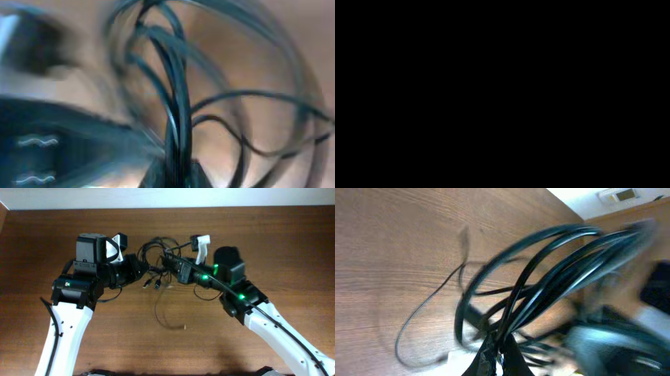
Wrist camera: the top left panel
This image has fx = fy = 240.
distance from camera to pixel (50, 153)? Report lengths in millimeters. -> roughly 143 millimeters
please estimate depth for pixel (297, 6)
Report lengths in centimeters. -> roughly 47.2 centimeters
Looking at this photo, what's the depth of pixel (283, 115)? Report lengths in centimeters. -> roughly 40.3 centimeters
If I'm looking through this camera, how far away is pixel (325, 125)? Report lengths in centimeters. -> roughly 33.7 centimeters
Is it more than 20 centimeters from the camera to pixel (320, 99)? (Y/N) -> Y
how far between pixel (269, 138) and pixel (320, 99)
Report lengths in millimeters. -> roughly 108 millimeters
